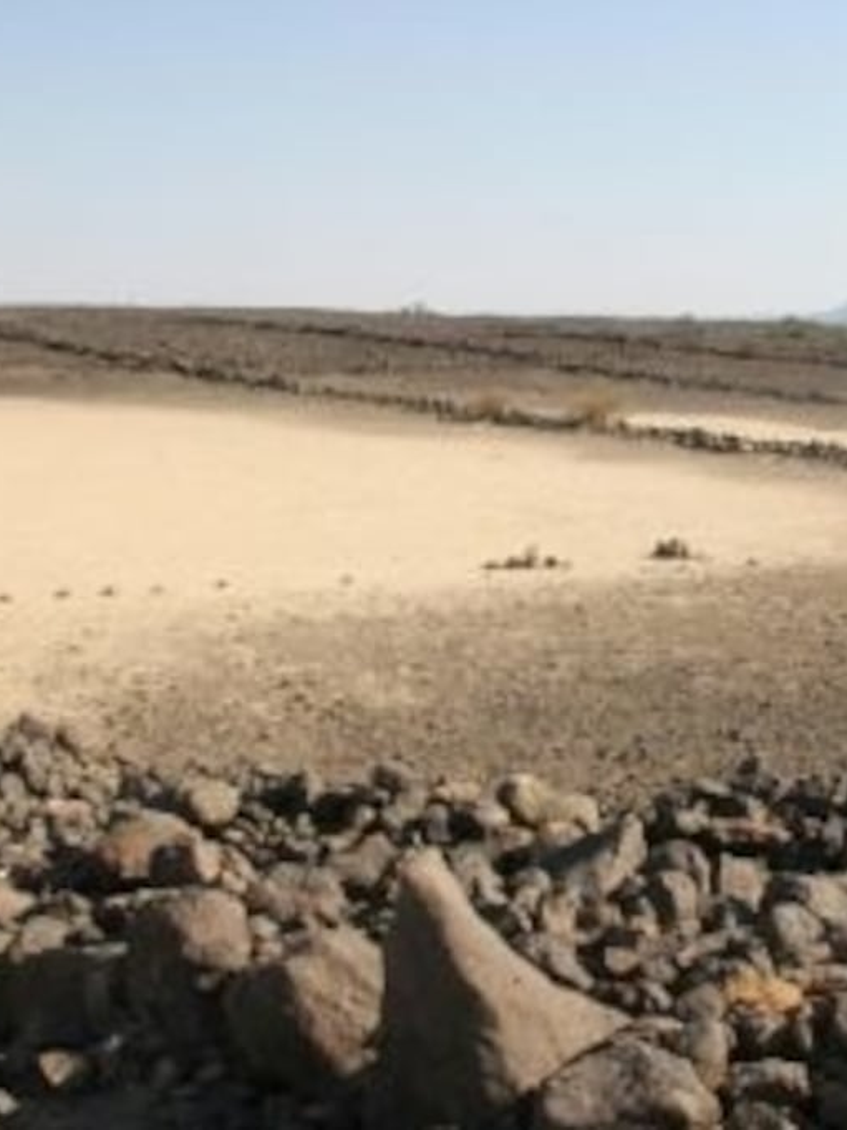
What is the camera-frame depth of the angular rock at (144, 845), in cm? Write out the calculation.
Edge pixels: (104, 875), (173, 815)
True span parallel to the image plane ≈ 31.3 cm
Span in pixels = sqrt((173 - 104)^2 + (875 - 815)^2) = 91 px
Focal length ≈ 2300 px
Distance = focal length * true span / span in pixels = 2300 * 31.3 / 91 = 791.1 cm
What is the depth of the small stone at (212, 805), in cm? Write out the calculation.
Edge pixels: (183, 800), (242, 800)
True span parallel to the image plane ≈ 23.6 cm
Span in pixels = 242 - 183 = 59 px
Distance = focal length * true span / span in pixels = 2300 * 23.6 / 59 = 920.0 cm
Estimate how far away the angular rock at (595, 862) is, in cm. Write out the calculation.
Edge pixels: (554, 879), (645, 827)
True span parallel to the image plane ≈ 35.0 cm
Span in pixels = sqrt((645 - 554)^2 + (879 - 827)^2) = 105 px
Distance = focal length * true span / span in pixels = 2300 * 35.0 / 105 = 766.7 cm
